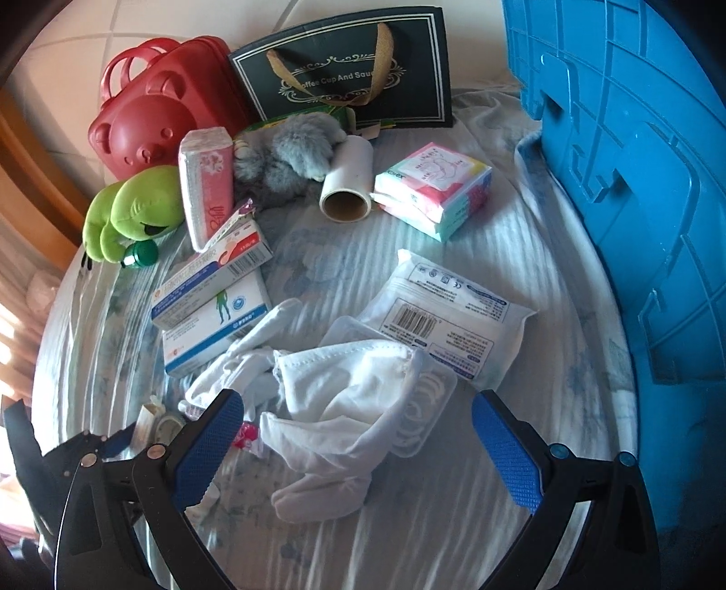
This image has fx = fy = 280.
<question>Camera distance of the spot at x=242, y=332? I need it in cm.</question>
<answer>20.8 centimeters</answer>
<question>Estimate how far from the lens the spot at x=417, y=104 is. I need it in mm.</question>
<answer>278 millimeters</answer>
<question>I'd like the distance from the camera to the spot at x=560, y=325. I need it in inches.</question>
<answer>6.2 inches</answer>
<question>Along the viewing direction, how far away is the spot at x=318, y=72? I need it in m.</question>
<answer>0.251 meters</answer>
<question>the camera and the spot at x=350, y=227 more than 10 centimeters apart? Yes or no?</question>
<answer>yes</answer>
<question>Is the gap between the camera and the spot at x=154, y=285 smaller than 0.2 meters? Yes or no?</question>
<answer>no</answer>
